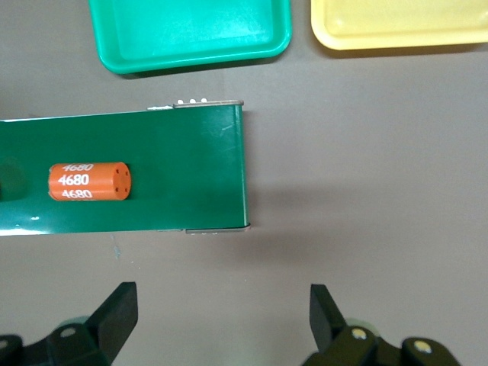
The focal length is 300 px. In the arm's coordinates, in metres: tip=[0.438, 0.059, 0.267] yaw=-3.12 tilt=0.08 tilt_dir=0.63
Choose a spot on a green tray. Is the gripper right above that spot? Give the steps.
Green tray: at (181, 152)
Spot straight below the gripper: (246, 205)
Offset right in the picture ≈ -0.077 m
Offset up in the picture ≈ 0.067 m
Picture right, in the arm's axes = (cos(yaw), sin(yaw)) = (cos(-3.12), sin(-3.12)) = (-1.000, -0.022)
Picture up, in the arm's axes = (-sin(yaw), cos(yaw)) = (0.022, -1.000)
Move = offset right * picture right + offset up * picture up = -0.077 * (-1.000, -0.022) + 0.067 * (0.022, -1.000) = (0.078, -0.065) m
Goal = tip + move = (0.438, 0.059) + (0.078, -0.065) = (0.516, -0.006) m
Distance to move = sqrt(0.078^2 + (-0.065)^2) = 0.102 m
Lined up (within 0.02 m)? 0.102 >= 0.02, so no
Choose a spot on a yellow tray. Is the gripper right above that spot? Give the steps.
Yellow tray: at (345, 24)
Spot straight below the gripper: (246, 205)
Offset right in the picture ≈ 0.129 m
Offset up in the picture ≈ 0.226 m
Picture right, in the arm's axes = (cos(yaw), sin(yaw)) = (cos(-3.12), sin(-3.12)) = (-1.000, -0.022)
Picture up, in the arm's axes = (-sin(yaw), cos(yaw)) = (0.022, -1.000)
Move = offset right * picture right + offset up * picture up = 0.129 * (-1.000, -0.022) + 0.226 * (0.022, -1.000) = (-0.124, -0.229) m
Goal = tip + move = (0.438, 0.059) + (-0.124, -0.229) = (0.314, -0.170) m
Distance to move = sqrt((-0.124)^2 + (-0.229)^2) = 0.260 m
Lined up (within 0.02 m)? 0.260 >= 0.02, so no
